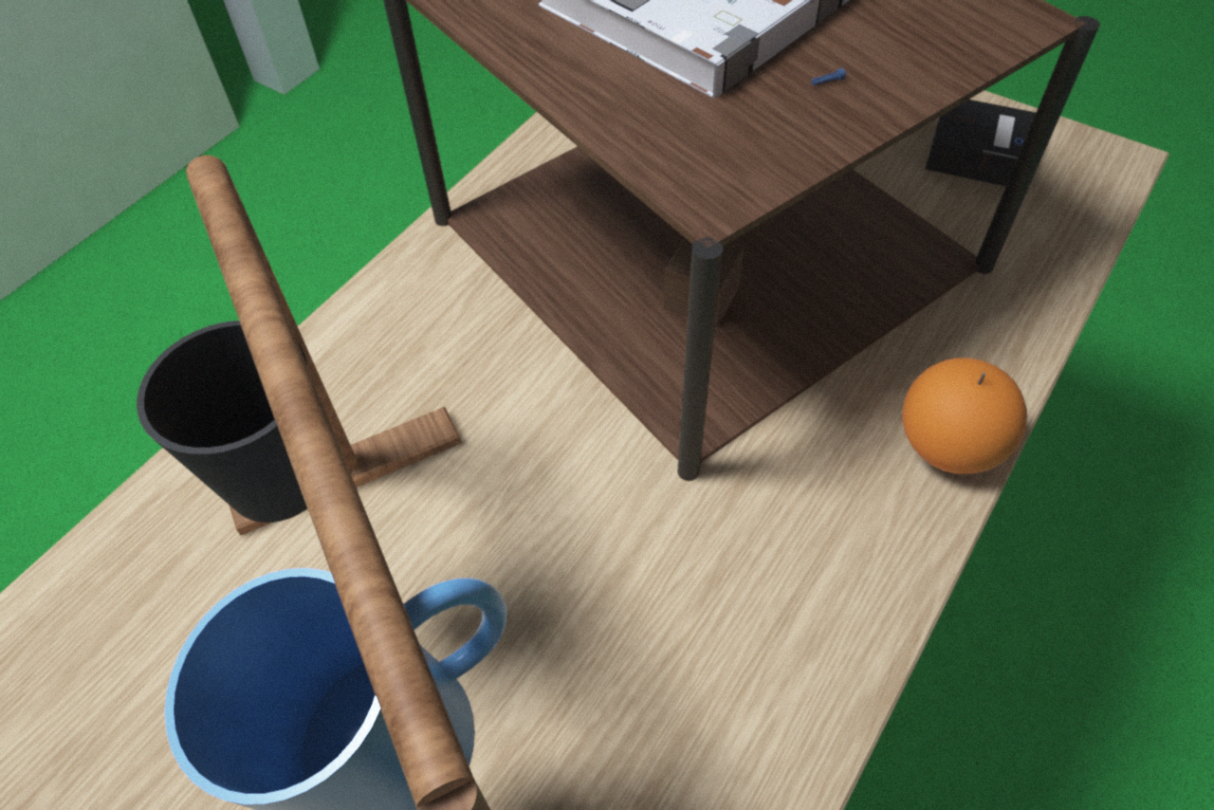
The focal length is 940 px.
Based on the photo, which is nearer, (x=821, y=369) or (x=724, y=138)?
(x=724, y=138)

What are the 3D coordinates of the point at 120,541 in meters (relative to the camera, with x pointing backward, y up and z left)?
(-0.634, -0.092, 0.328)

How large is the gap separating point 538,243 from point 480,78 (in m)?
1.32

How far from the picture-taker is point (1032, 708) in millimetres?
1176

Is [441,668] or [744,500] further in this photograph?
[744,500]

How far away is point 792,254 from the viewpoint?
767 mm

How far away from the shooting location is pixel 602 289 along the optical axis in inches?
29.50

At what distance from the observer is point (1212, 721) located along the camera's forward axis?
116.2 cm

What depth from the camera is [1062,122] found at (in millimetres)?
864

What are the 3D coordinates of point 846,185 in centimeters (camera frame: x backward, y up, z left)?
(-81.3, 19.0, -20.7)

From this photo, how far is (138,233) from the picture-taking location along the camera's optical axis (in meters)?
1.72

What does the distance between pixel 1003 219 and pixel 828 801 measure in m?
0.44

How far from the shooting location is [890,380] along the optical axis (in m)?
0.70

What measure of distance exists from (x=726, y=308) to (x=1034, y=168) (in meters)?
0.24

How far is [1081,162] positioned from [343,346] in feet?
2.15

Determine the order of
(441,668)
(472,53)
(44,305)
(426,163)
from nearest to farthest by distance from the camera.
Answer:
(441,668), (472,53), (426,163), (44,305)

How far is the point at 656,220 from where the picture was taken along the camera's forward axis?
79.4cm
